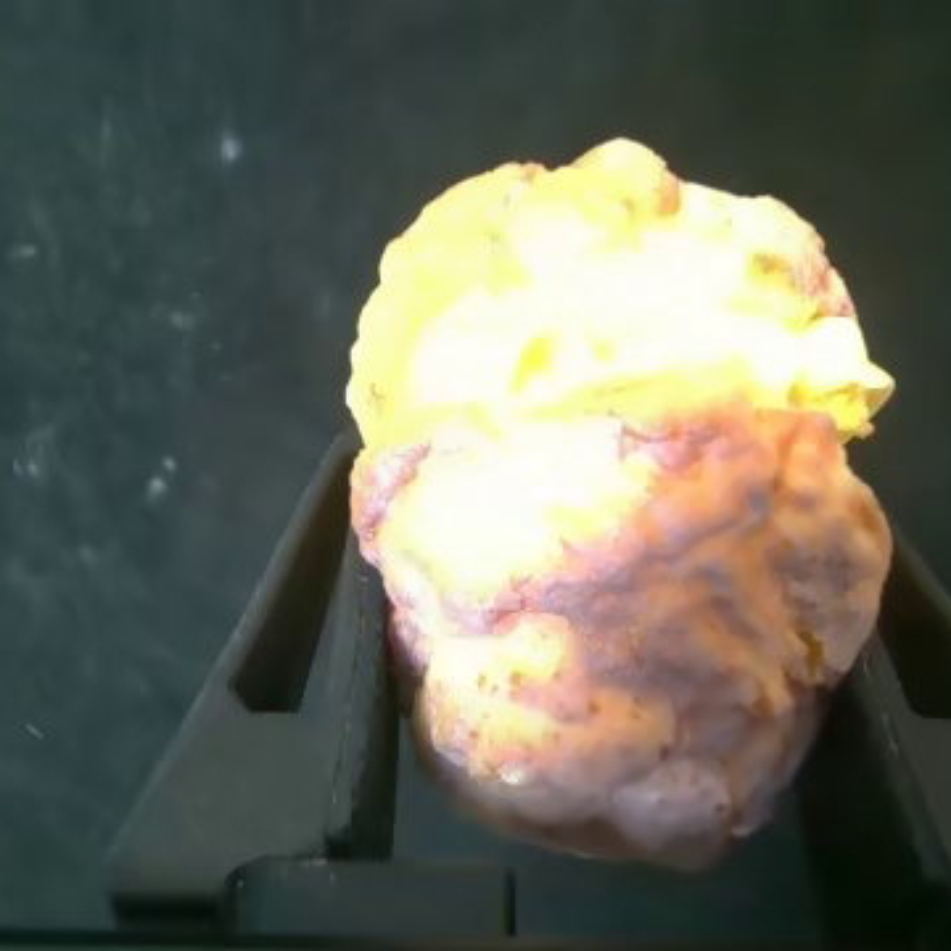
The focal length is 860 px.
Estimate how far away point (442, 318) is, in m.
0.090
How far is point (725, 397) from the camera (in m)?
0.077
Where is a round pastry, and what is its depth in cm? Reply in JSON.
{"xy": [616, 384], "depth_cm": 7.9}
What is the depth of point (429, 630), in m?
0.083
